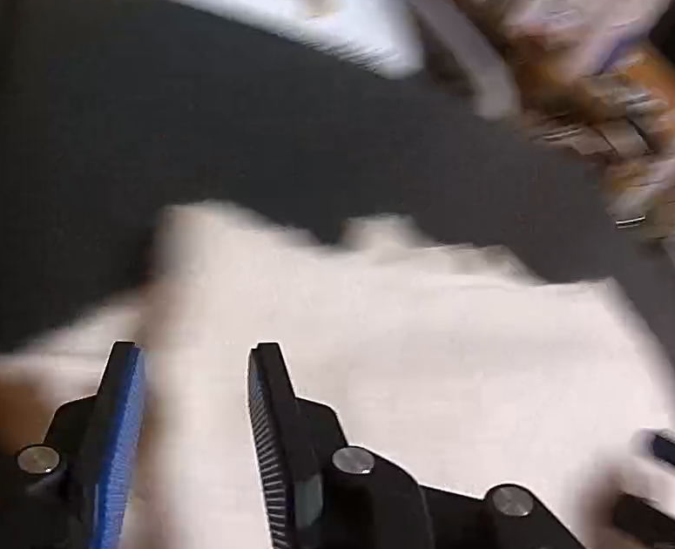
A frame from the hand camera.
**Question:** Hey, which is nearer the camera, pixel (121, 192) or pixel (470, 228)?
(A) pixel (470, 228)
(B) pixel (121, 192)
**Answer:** B

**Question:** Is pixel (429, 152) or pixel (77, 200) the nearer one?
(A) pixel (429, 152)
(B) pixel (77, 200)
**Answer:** B

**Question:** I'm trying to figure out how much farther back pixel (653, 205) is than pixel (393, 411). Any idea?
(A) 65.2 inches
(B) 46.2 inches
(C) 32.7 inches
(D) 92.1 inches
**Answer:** D

